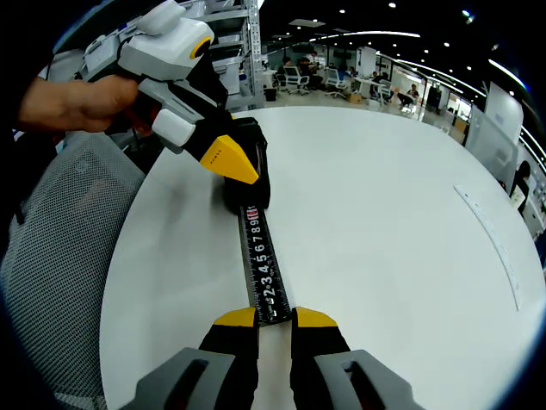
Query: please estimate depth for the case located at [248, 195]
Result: 0.180 m
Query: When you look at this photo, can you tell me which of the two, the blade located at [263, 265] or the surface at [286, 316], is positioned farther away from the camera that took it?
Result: the blade located at [263, 265]
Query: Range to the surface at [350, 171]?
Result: 0.246 m
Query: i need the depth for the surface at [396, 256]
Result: 0.146 m
